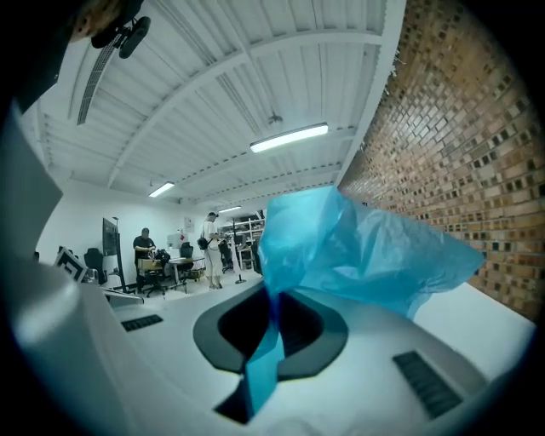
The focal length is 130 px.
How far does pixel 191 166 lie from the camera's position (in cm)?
252.5

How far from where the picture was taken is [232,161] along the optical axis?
2.54 meters

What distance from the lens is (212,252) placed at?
2.64 meters

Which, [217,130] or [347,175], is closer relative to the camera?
[217,130]

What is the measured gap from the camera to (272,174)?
3540 millimetres

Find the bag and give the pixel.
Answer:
(358, 248)

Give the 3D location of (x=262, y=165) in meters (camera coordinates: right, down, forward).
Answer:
(-0.279, -1.245, 3.016)

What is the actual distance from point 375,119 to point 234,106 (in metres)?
1.83

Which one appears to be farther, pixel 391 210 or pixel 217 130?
pixel 217 130

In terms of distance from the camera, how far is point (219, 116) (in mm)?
1481

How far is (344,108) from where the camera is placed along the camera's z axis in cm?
144.5

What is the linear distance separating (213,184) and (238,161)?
159.6 centimetres

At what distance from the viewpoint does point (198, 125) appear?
5.072 feet

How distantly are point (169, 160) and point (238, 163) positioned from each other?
148.8cm

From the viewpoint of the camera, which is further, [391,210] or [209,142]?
[209,142]

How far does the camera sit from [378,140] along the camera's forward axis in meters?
1.23

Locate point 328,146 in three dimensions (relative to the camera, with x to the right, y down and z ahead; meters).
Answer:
(1.152, -1.496, 2.411)

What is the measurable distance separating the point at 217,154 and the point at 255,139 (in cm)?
85.2
